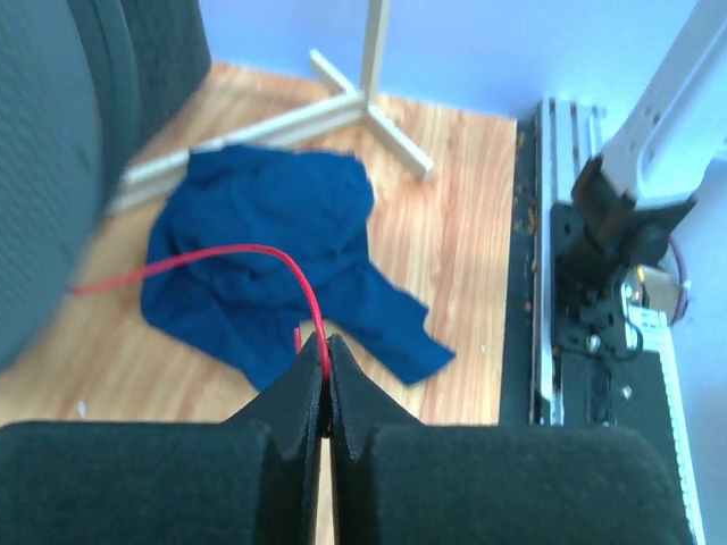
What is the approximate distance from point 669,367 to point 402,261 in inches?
10.89

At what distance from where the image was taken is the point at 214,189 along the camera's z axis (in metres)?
0.466

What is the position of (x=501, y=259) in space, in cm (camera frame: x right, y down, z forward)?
(14.9, -1.4, 54.9)

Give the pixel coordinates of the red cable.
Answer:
(260,249)

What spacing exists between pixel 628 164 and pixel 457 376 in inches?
8.96

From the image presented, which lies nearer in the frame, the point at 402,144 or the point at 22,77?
the point at 22,77

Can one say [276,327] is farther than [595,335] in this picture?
No

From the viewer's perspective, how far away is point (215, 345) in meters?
0.436

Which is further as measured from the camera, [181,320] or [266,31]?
[266,31]

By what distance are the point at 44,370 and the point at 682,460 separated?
1.854 ft

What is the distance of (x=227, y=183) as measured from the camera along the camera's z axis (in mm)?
467

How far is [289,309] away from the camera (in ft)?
1.491

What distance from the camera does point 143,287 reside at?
44.7cm

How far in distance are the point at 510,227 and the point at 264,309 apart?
0.313 metres

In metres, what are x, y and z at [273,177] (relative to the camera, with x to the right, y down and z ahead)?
(-0.091, -0.094, 0.484)

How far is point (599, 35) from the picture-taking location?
25.53 inches

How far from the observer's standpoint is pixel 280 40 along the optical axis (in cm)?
70.7

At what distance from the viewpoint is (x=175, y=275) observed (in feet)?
1.532
